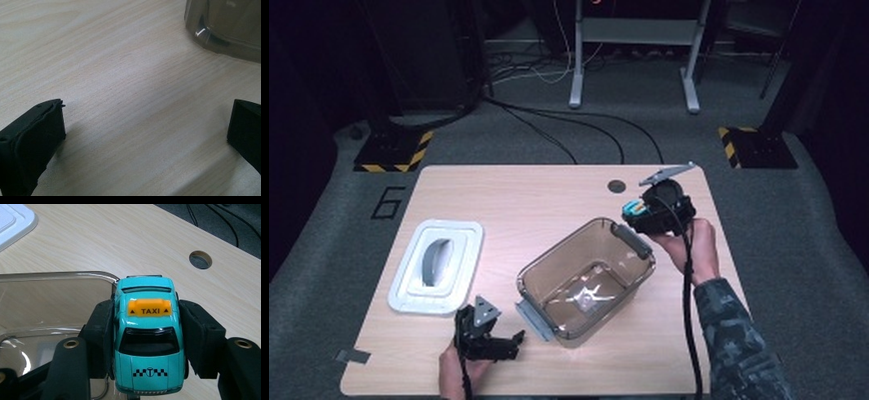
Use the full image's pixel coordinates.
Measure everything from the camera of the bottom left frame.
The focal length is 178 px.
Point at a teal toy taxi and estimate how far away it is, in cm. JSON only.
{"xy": [148, 339], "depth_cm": 7.9}
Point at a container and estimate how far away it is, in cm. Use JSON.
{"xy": [20, 311], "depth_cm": 24.6}
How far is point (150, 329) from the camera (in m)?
0.079
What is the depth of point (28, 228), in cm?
37.9
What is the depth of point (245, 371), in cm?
5.2
